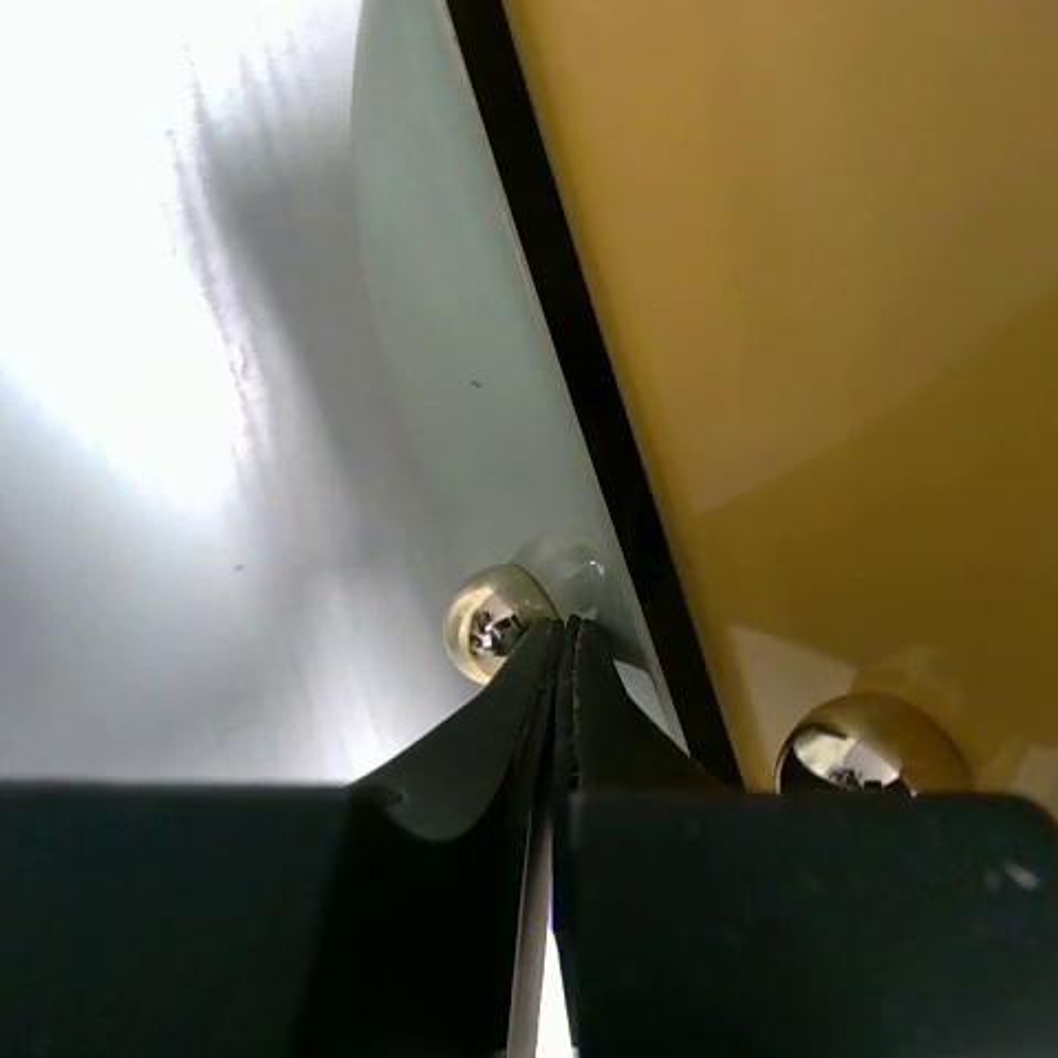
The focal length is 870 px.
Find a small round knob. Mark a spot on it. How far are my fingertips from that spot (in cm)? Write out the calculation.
Where the fingertips would meet: pixel (563, 638), depth ≈ 14.9 cm
Small round knob: pixel (499, 605), depth ≈ 15.4 cm
Ahead = object depth − fingertip depth = 15.4 − 14.9 = 0.5 cm
Right of the fingertips ≈ -1.2 cm
Down from the fingertips ≈ -0.5 cm
Total distance = √(ahead² + right² + down²) = √(0.5² + (-1.2)² + (-0.5)²) = 1.4 cm
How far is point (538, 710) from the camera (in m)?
0.101
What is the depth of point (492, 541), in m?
0.165
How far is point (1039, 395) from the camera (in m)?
0.069
